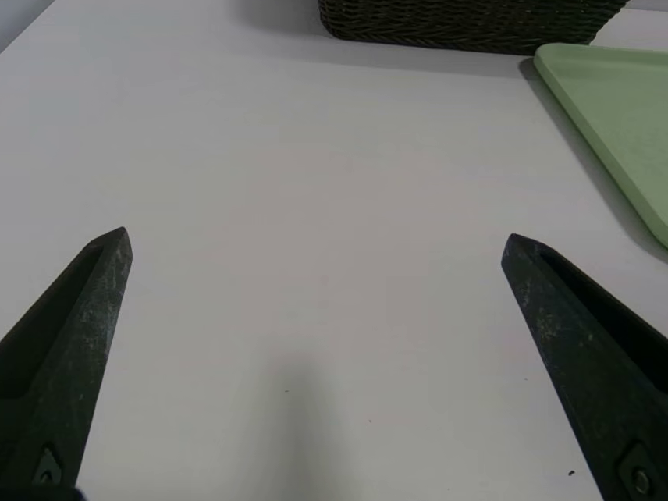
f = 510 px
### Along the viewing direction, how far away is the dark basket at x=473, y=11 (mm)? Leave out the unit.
427

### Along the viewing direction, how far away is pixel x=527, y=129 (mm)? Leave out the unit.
368

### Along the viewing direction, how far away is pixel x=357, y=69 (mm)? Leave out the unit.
407

